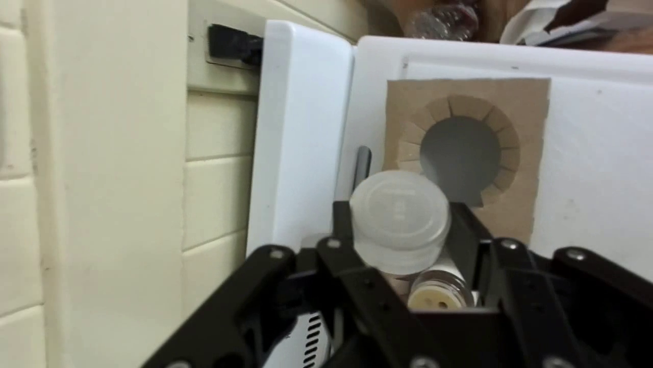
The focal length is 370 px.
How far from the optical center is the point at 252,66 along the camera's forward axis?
370mm

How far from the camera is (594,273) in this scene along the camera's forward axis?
10.8 cm

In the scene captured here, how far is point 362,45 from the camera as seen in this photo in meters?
0.371

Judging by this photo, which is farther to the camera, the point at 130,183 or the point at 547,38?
the point at 547,38

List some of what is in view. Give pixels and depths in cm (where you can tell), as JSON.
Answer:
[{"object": "stove back panel", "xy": [305, 128], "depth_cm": 36.9}, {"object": "bottle", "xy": [439, 293], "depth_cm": 26.7}, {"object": "clear lid", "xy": [400, 210]}]

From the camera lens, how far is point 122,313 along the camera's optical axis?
27.6 centimetres

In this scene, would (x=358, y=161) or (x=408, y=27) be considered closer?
(x=358, y=161)

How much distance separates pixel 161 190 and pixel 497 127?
25.0cm

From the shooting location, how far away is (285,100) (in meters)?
0.346

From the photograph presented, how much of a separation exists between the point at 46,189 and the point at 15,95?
0.054 m

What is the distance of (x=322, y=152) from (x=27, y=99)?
0.800 ft

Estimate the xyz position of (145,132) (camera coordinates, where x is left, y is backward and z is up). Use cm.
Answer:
(13.1, -26.6, 3.8)

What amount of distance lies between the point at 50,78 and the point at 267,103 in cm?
17.5

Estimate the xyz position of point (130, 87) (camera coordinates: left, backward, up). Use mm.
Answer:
(133, -250, 65)

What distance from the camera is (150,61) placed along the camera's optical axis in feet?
0.854

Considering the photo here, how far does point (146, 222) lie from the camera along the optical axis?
0.281m

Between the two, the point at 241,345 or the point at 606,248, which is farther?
the point at 606,248

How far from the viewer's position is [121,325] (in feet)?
0.911
